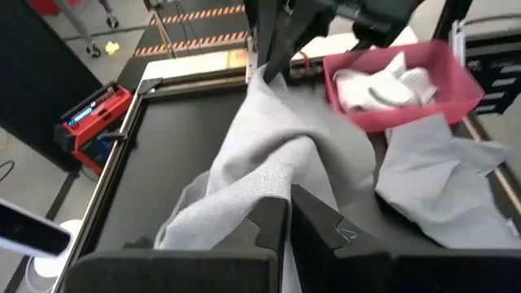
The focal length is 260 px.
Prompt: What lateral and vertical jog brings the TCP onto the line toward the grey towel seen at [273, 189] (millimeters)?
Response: 6 mm to the left and 8 mm up.

